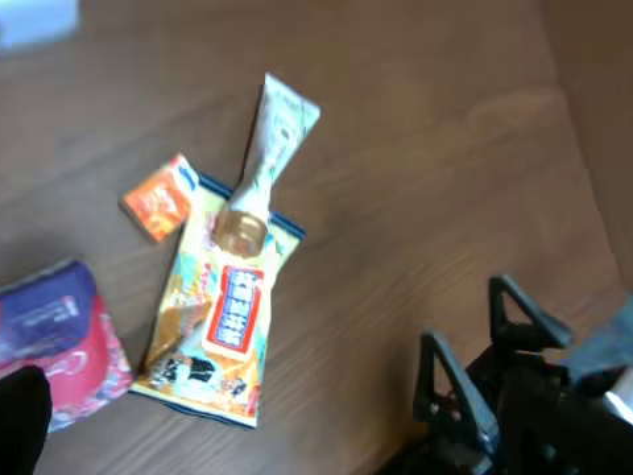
The along-axis distance from the fingertips to the yellow snack bag at pixel (205, 363) works out to 23.5 centimetres.
The TCP must translate sideways to align with the yellow snack bag at pixel (205, 363), by 5.7 centimetres to the left.
The approach-axis offset between the TCP and the Pantene tube at pixel (286, 118) is 40.9 centimetres.
